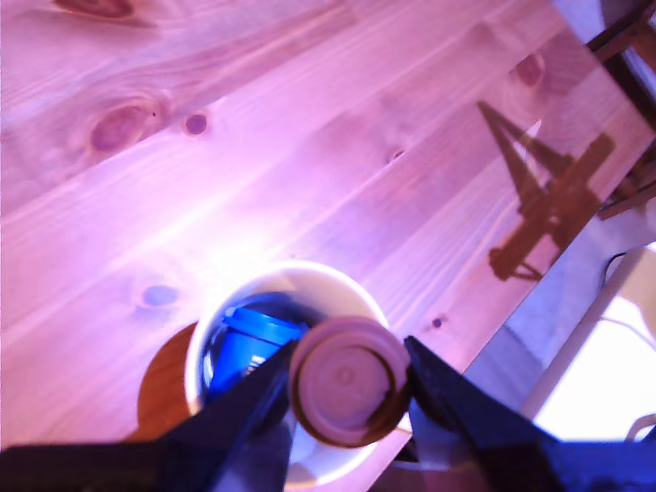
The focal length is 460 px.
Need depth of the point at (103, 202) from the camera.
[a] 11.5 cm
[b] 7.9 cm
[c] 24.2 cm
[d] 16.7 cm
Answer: c
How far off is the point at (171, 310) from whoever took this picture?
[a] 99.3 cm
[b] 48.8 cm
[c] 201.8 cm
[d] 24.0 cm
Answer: d
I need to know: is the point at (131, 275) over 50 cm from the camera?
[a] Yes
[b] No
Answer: b
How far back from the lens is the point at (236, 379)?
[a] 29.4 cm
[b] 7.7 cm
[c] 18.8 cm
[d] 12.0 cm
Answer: c
